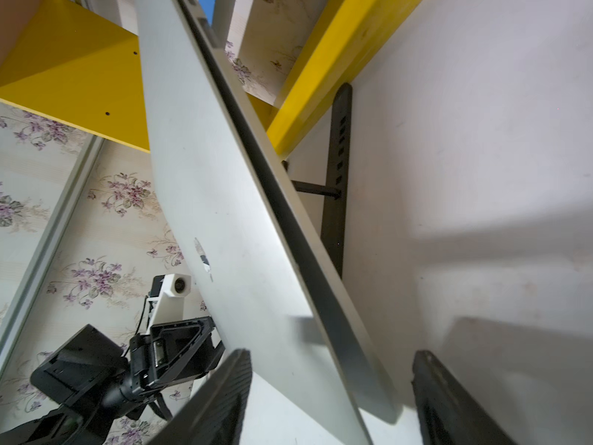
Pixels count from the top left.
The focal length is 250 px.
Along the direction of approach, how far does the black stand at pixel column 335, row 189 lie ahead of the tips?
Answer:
About 135 mm along the axis.
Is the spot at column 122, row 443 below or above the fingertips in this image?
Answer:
In the image, the spot at column 122, row 443 is below the fingertips.
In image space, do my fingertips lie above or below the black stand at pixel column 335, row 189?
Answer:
The fingertips appear below the black stand at pixel column 335, row 189 in the image.
